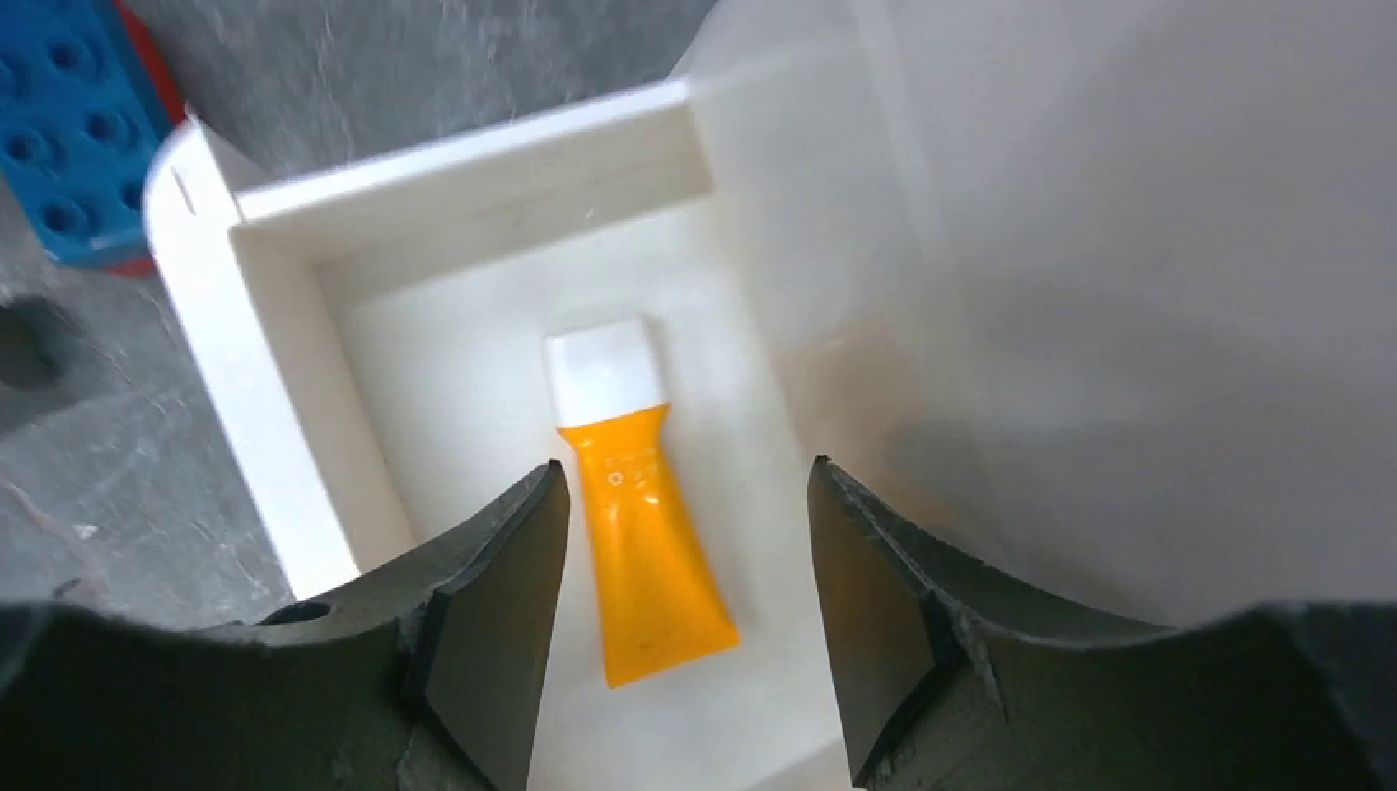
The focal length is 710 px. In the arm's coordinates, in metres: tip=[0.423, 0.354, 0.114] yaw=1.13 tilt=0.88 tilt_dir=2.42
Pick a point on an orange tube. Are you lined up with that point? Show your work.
Orange tube: at (640, 528)
Spot straight below the gripper: (621, 444)
Gap right in the image ≈ 0.007 m
Gap up in the image ≈ -0.027 m
Image right, in the arm's axes = (cos(yaw), sin(yaw)) = (cos(1.13), sin(1.13)) = (0.427, 0.904)
Image up, in the arm's axes = (-sin(yaw), cos(yaw)) = (-0.904, 0.427)
Move = gap right × image right + gap up × image up = 0.007 × (0.427, 0.904) + (-0.027) × (-0.904, 0.427) = (0.027, -0.005) m
Goal = tip + move = (0.423, 0.354) + (0.027, -0.005) = (0.450, 0.349) m
Length of the move = √(0.027² + (-0.005)²) = 0.027 m
Lined up (within 0.02 m)? 0.027 ≥ 0.02, so no
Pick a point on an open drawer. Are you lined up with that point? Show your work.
Open drawer: at (478, 173)
Spot straight below the gripper: (621, 444)
Gap right in the image ≈ -0.040 m
Gap up in the image ≈ 0.066 m
Image right, in the arm's axes = (cos(yaw), sin(yaw)) = (cos(1.13), sin(1.13)) = (0.427, 0.904)
Image up, in the arm's axes = (-sin(yaw), cos(yaw)) = (-0.904, 0.427)
Move = gap right × image right + gap up × image up = -0.040 × (0.427, 0.904) + 0.066 × (-0.904, 0.427) = (-0.077, -0.008) m
Goal = tip + move = (0.423, 0.354) + (-0.077, -0.008) = (0.346, 0.346) m
Length of the move = √((-0.077)² + (-0.008)²) = 0.077 m
Lined up (within 0.02 m)? 0.077 ≥ 0.02, so no
